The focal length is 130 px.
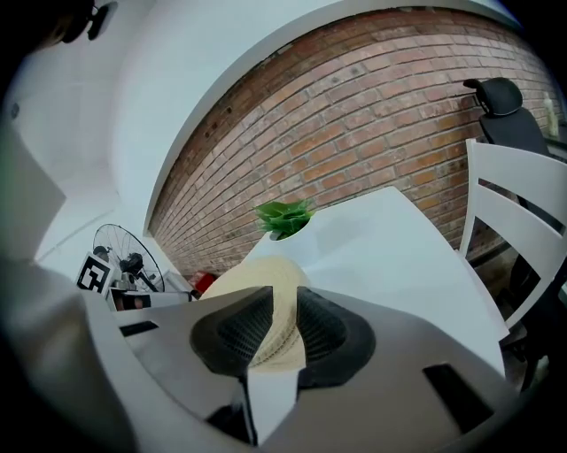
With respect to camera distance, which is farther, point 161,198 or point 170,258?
point 170,258

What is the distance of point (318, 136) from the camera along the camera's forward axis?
47.0 centimetres

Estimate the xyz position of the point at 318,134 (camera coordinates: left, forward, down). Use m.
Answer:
(-0.133, 0.465, -0.353)

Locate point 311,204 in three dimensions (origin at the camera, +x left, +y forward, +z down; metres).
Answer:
(-0.125, 0.618, -0.086)

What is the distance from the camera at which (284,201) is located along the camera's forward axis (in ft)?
2.150

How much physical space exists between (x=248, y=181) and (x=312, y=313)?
2.255ft

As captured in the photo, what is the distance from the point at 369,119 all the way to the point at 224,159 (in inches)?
27.74

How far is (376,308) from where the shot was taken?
6.2 cm

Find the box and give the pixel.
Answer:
(258, 278)

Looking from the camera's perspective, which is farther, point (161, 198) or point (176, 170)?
point (161, 198)

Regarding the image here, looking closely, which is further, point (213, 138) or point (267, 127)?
point (213, 138)

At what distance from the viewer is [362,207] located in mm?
413

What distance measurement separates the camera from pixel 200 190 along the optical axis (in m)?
0.830

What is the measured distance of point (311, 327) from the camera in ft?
0.266

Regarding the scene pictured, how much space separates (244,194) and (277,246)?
20.40 inches

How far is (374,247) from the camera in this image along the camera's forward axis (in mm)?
250

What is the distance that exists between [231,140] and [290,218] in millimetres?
589

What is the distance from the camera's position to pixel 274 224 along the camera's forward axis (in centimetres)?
29.1
